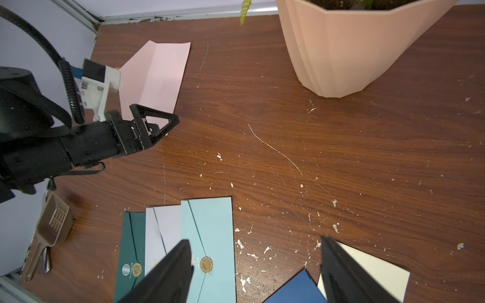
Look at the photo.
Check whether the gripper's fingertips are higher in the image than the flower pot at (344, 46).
No.

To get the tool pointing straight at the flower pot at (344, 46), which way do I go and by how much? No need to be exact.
Right by 4 inches; up by 4 inches.

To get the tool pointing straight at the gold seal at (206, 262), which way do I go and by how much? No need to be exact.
Left by 3 inches; down by 9 inches.

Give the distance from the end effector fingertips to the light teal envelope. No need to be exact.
10 inches.

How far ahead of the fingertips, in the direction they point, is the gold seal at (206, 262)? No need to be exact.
5 inches.

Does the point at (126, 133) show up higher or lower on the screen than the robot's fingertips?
Higher.

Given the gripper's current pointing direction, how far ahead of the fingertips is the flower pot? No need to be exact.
6 inches.

